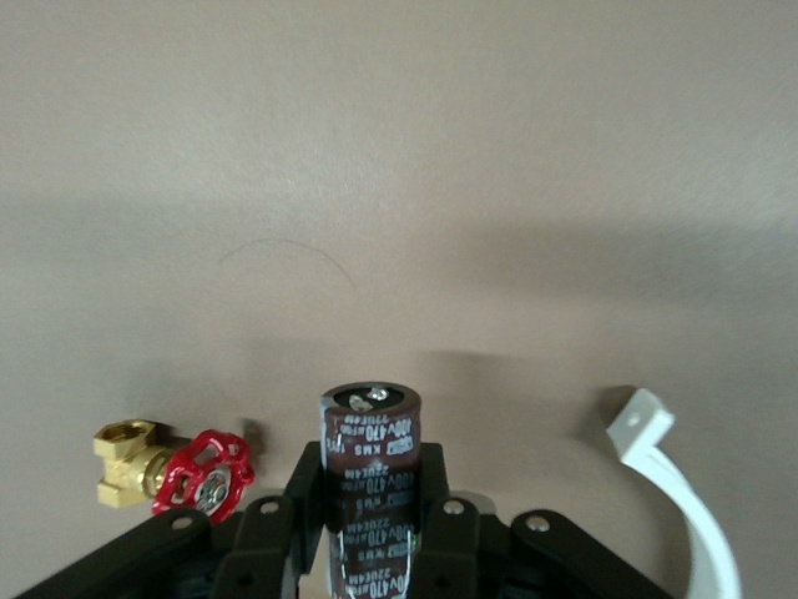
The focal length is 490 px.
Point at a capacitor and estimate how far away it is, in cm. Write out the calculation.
Position in the image: (369, 418)
Endpoints: (326, 490), (417, 490)
Apparent size = 417 - 326 = 91 px
Physical size: about 2.6 cm
Distance = focal length * physical size / apparent size = 490 * 2.6 / 91 = 14.0 cm
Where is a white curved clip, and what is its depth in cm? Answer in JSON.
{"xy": [636, 433], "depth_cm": 18.6}
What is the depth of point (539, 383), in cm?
21.2
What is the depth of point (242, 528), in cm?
10.9
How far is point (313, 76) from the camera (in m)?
0.203
